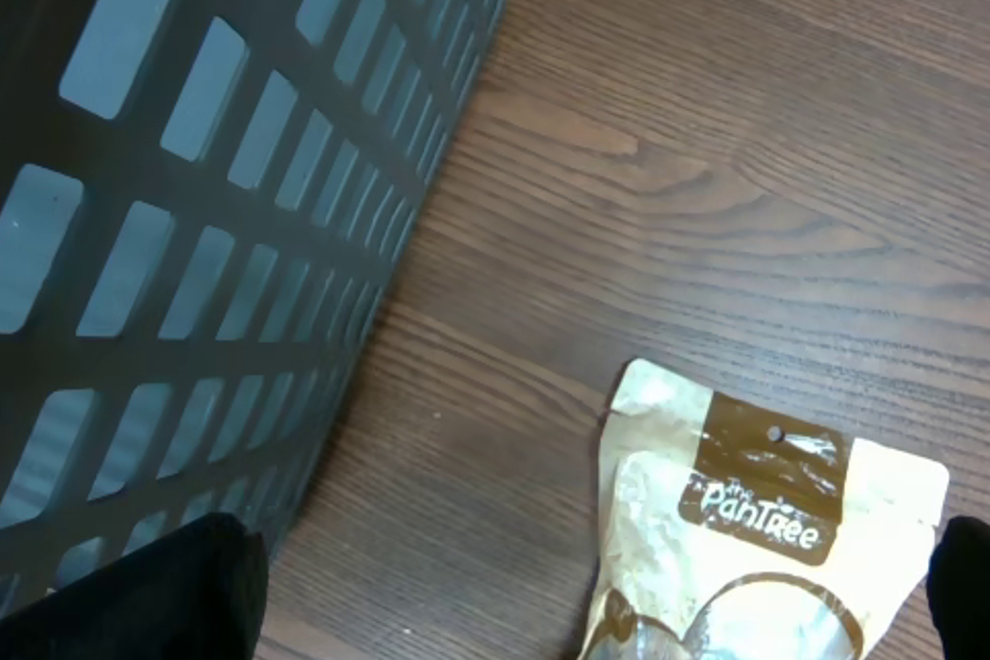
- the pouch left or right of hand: Right.
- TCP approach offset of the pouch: 16.8 cm.
